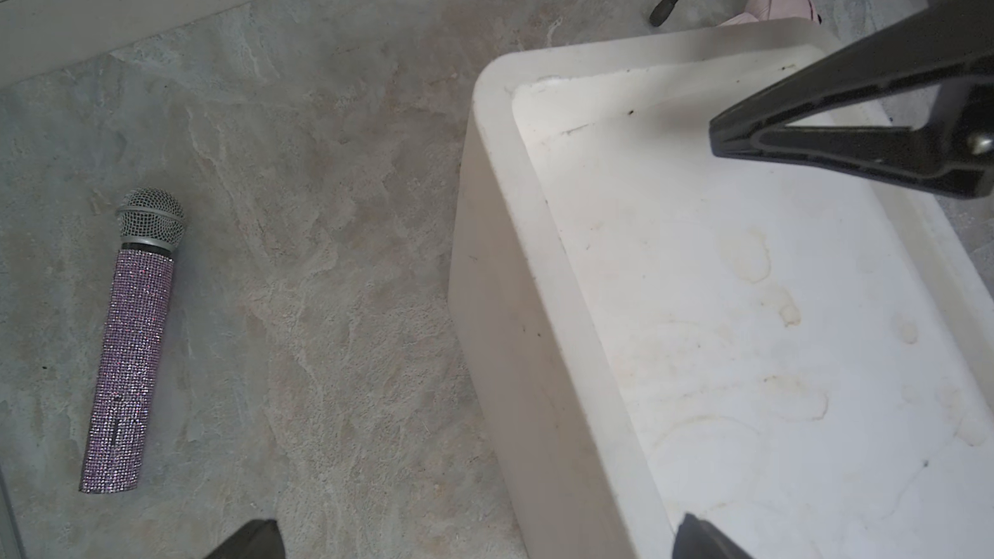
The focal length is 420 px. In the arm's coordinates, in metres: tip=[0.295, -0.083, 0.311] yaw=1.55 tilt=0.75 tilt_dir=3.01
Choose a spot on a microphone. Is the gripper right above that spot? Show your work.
Microphone: at (129, 349)
Spot straight below the gripper: (446, 449)
Error right in the picture ≈ -0.256 m
Error up in the picture ≈ 0.077 m
Picture right, in the arm's axes = (cos(yaw), sin(yaw)) = (cos(1.55), sin(1.55)) = (0.021, 1.000)
Picture up, in the arm's axes = (-sin(yaw), cos(yaw)) = (-1.000, 0.021)
Move = error right × picture right + error up × picture up = -0.256 × (0.021, 1.000) + 0.077 × (-1.000, 0.021) = (-0.082, -0.254) m
New position = tip + move = (0.295, -0.083) + (-0.082, -0.254) = (0.213, -0.337) m
Length of the move = √((-0.082)² + (-0.254)²) = 0.267 m
Lined up (within 0.02 m)? 0.267 ≥ 0.02, so no
